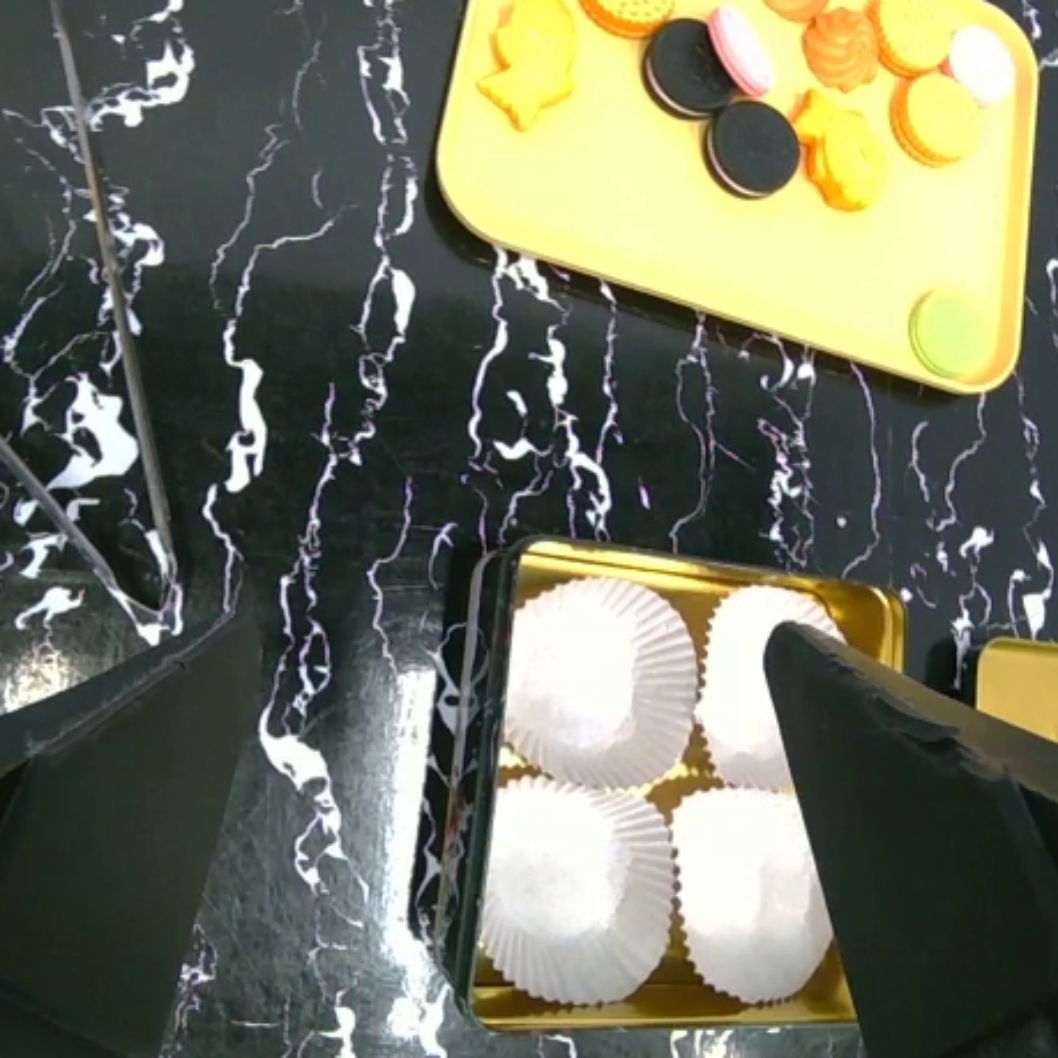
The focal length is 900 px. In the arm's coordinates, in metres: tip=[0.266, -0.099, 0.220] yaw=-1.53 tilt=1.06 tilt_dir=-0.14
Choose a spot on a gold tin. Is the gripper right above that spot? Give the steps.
Gold tin: pixel (671, 999)
Spot straight below the gripper: (349, 667)
Error right in the picture ≈ 0.121 m
Error up in the picture ≈ -0.124 m
Picture right, in the arm's axes = (cos(yaw), sin(yaw)) = (cos(-1.53), sin(-1.53)) = (0.041, -0.999)
Picture up, in the arm's axes = (-sin(yaw), cos(yaw)) = (0.999, 0.041)
Move = error right · picture right + error up · picture up = 0.121 · (0.041, -0.999) + (-0.124) · (0.999, 0.041) = (-0.119, -0.126) m
New position = tip + move = (0.266, -0.099) + (-0.119, -0.126) = (0.147, -0.225) m
Distance to move = √((-0.119)² + (-0.126)²) = 0.173 m
Lined up (within 0.02 m)? 0.173 ≥ 0.02, so no
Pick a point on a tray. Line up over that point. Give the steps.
Tray: pixel (605, 192)
Spot straight below the gripper: (349, 667)
Error right in the picture ≈ 0.105 m
Error up in the picture ≈ 0.214 m
Picture right, in the arm's axes = (cos(yaw), sin(yaw)) = (cos(-1.53), sin(-1.53)) = (0.041, -0.999)
Picture up, in the arm's axes = (-sin(yaw), cos(yaw)) = (0.999, 0.041)
Move = error right · picture right + error up · picture up = 0.105 · (0.041, -0.999) + 0.214 · (0.999, 0.041) = (0.218, -0.096) m
New position = tip + move = (0.266, -0.099) + (0.218, -0.096) = (0.484, -0.195) m
Distance to move = √(0.218² + (-0.096)²) = 0.238 m
Lined up before the move (within 0.02 m)? 0.238 ≥ 0.02, so no
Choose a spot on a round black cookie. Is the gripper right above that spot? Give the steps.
Round black cookie: pixel (688, 77)
Spot straight below the gripper: (349, 667)
Error right in the picture ≈ 0.141 m
Error up in the picture ≈ 0.272 m
Picture right, in the arm's axes = (cos(yaw), sin(yaw)) = (cos(-1.53), sin(-1.53)) = (0.041, -0.999)
Picture up, in the arm's axes = (-sin(yaw), cos(yaw)) = (0.999, 0.041)
Move = error right · picture right + error up · picture up = 0.141 · (0.041, -0.999) + 0.272 · (0.999, 0.041) = (0.278, -0.130) m
New position = tip + move = (0.266, -0.099) + (0.278, -0.130) = (0.544, -0.229) m
Distance to move = √(0.278² + (-0.130)²) = 0.307 m
Lined up (within 0.02 m)? 0.307 ≥ 0.02, so no
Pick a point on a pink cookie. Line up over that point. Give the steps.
Pink cookie: pixel (738, 47)
Spot straight below the gripper: (349, 667)
Error right in the picture ≈ 0.163 m
Error up in the picture ≈ 0.286 m
Picture right, in the arm's axes = (cos(yaw), sin(yaw)) = (cos(-1.53), sin(-1.53)) = (0.041, -0.999)
Picture up, in the arm's axes = (-sin(yaw), cos(yaw)) = (0.999, 0.041)
Move = error right · picture right + error up · picture up = 0.163 · (0.041, -0.999) + 0.286 · (0.999, 0.041) = (0.292, -0.151) m
New position = tip + move = (0.266, -0.099) + (0.292, -0.151) = (0.558, -0.250) m
Distance to move = √(0.292² + (-0.151)²) = 0.329 m
Lined up before the move (within 0.02 m)? 0.329 ≥ 0.02, so no
